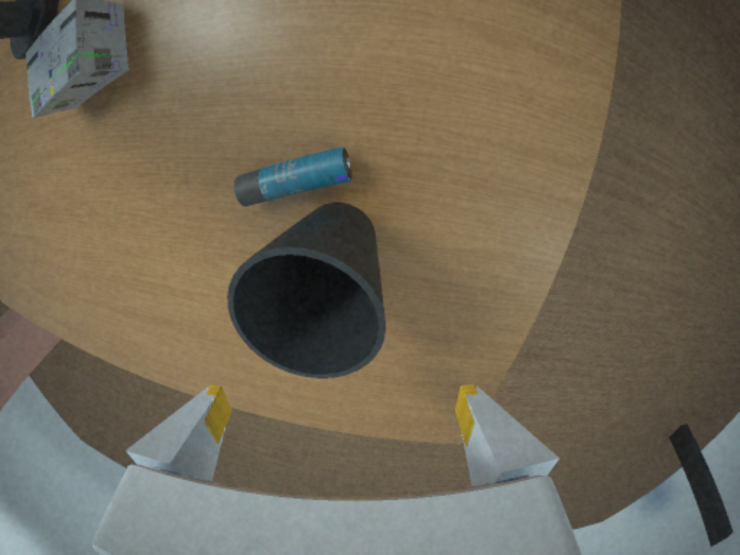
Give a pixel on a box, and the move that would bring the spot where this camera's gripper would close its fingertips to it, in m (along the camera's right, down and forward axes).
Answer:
(96, 71), offset (-0.168, -0.191, -0.013)

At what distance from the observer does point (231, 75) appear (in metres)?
0.151

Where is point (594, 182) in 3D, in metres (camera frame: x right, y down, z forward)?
(0.660, -0.278, 0.716)

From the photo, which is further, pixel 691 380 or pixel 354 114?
pixel 691 380

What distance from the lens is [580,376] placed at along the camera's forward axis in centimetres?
111.6

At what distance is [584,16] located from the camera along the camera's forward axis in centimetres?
10.8

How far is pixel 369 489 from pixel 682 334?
216.1 cm

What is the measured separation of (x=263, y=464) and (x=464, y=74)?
232.0 centimetres

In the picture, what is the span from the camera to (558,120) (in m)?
0.148

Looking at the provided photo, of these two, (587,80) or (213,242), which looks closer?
(587,80)

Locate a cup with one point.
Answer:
(314, 295)

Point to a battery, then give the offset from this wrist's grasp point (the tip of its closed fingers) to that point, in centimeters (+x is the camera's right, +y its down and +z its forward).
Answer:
[294, 177], offset (-2.9, -11.1, 3.7)

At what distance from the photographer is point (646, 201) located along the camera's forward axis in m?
0.708

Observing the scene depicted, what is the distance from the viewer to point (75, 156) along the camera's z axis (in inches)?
7.03

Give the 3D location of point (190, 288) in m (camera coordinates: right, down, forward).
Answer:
(-0.156, 0.009, 0.239)

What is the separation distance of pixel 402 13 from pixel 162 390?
2.024 meters

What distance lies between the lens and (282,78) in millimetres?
152

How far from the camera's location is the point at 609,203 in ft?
2.420

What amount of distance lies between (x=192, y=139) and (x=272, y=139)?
61 mm

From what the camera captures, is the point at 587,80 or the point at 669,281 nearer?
the point at 587,80
